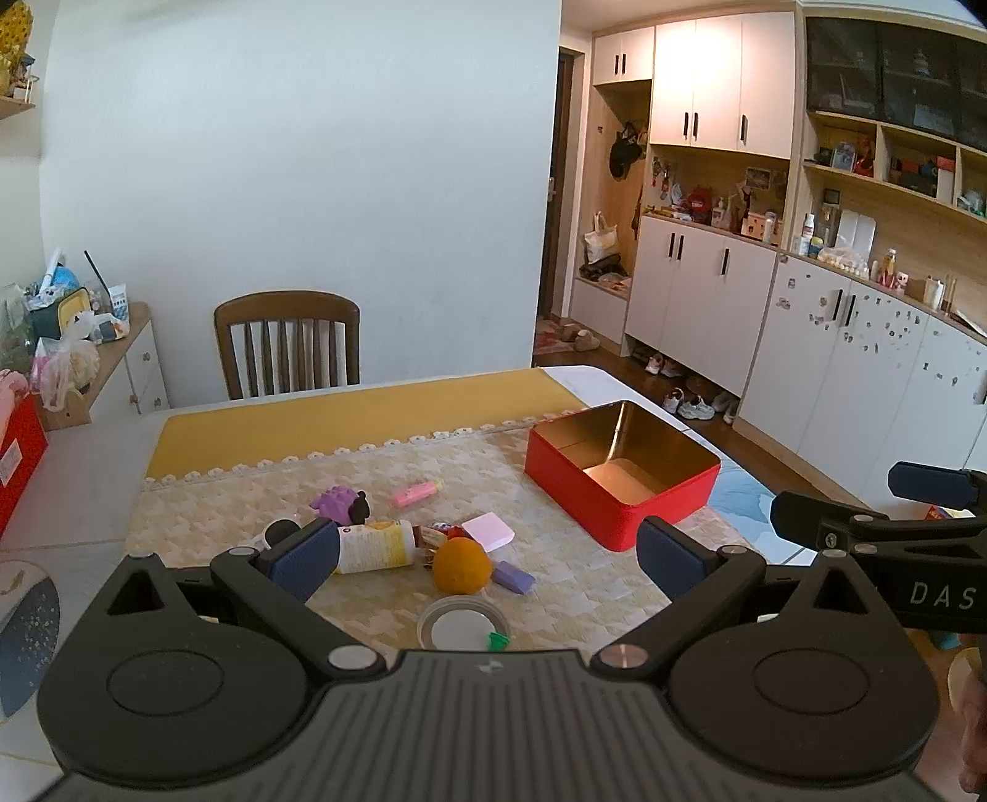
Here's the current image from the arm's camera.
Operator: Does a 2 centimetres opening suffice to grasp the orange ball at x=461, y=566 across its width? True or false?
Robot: false
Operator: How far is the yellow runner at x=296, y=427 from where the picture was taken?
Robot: approx. 62.2 centimetres
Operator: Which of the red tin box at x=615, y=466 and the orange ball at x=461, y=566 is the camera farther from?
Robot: the red tin box
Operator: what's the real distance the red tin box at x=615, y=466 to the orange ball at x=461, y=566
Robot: approx. 32.4 centimetres
